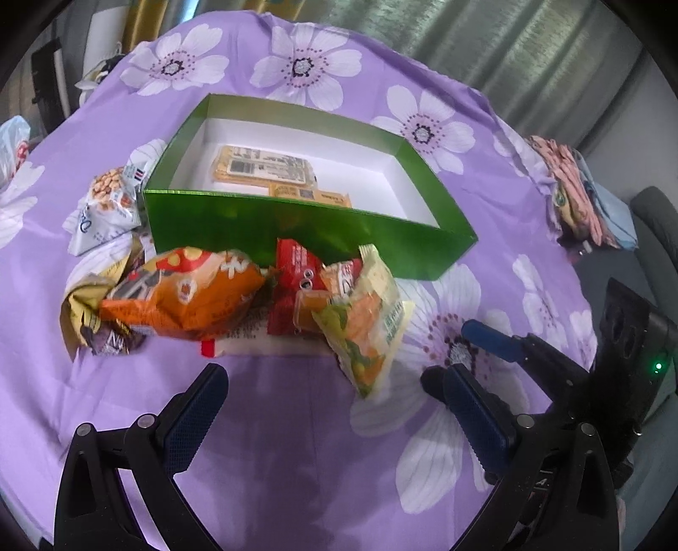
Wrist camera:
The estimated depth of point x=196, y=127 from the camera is 20.1 centimeters.
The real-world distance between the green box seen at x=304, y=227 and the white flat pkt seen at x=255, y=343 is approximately 8.3 centimeters.
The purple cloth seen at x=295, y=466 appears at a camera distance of 12.8 centimeters.
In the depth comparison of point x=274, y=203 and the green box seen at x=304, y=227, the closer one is point x=274, y=203.
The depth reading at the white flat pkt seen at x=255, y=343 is 15.8 centimeters.
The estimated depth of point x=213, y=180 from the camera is 23.4 centimeters.
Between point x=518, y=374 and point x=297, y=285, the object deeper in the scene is point x=518, y=374.
